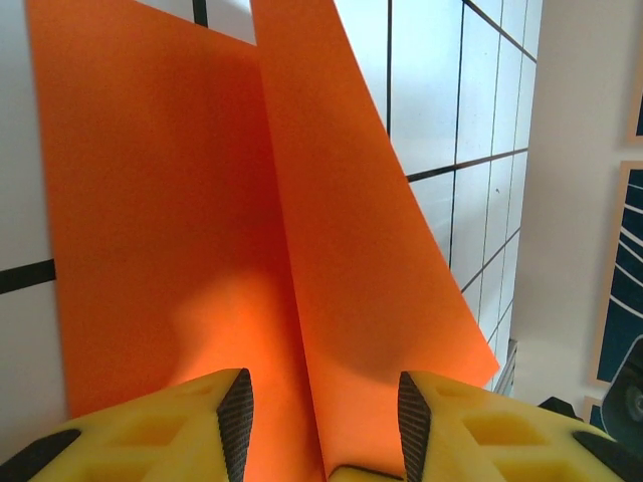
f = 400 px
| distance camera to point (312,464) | 6.3 in. |
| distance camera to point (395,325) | 4.1 in. |
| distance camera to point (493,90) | 12.6 in. |
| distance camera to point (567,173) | 21.3 in. |
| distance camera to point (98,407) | 3.3 in. |
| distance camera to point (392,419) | 4.6 in. |
